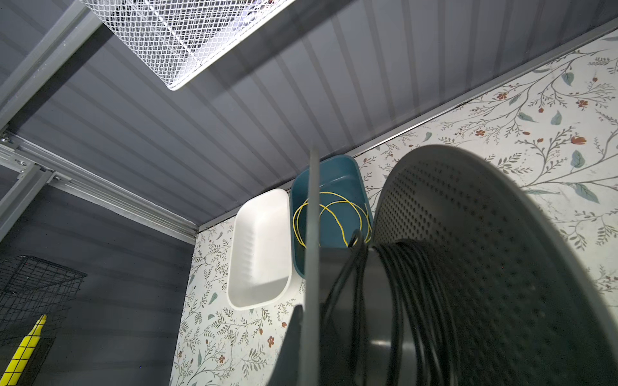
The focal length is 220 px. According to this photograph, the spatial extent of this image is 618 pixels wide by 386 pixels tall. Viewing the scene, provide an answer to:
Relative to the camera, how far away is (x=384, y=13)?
369 millimetres

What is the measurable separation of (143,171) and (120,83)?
0.738 feet

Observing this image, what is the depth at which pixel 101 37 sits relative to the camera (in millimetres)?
340

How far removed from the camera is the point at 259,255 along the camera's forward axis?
21.40 inches

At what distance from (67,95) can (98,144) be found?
0.109m

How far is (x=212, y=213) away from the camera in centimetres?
72.6

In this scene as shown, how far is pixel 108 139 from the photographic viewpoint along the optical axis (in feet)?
1.554

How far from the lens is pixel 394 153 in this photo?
49.7 cm

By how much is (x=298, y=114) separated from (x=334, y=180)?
16.8cm

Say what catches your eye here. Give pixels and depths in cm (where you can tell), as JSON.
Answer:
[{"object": "yellow wire", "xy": [333, 214]}, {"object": "teal bin", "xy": [337, 174], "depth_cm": 52.2}, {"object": "grey perforated spool", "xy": [485, 267]}, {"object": "black wire", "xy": [411, 301]}, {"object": "white bin", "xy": [261, 246], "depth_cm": 55.2}]

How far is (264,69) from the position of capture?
410 millimetres

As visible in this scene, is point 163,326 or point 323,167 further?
point 163,326

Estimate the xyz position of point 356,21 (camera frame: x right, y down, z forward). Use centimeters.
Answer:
(8.1, -27.6, 37.2)

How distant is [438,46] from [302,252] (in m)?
0.464

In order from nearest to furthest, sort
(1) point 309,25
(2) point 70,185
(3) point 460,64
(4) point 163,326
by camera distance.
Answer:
(1) point 309,25
(3) point 460,64
(2) point 70,185
(4) point 163,326

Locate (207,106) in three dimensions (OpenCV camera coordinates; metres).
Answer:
(-0.211, -0.167, 0.450)

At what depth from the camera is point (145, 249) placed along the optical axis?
2.014 feet

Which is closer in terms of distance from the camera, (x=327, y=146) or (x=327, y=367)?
(x=327, y=367)
